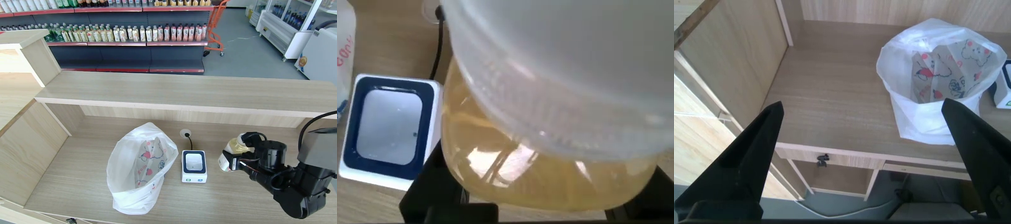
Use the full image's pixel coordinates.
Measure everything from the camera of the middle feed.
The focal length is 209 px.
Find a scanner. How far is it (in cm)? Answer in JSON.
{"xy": [389, 134], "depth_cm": 18.7}
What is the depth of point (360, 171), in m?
0.186
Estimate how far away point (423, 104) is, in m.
0.185
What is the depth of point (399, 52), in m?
0.284
